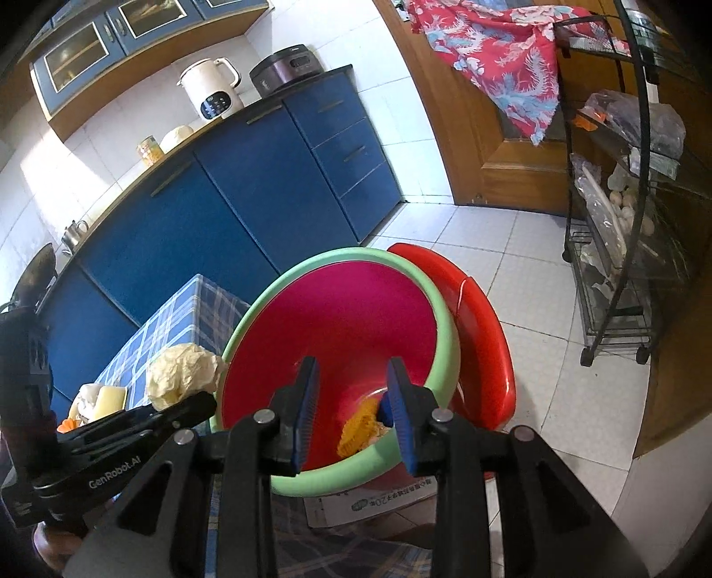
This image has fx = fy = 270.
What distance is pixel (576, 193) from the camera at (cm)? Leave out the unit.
49.1
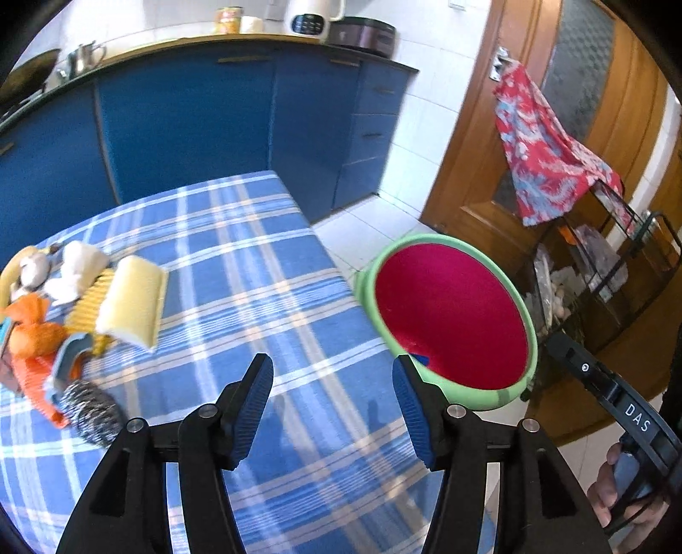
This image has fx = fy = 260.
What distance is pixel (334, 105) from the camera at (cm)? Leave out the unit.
76.6
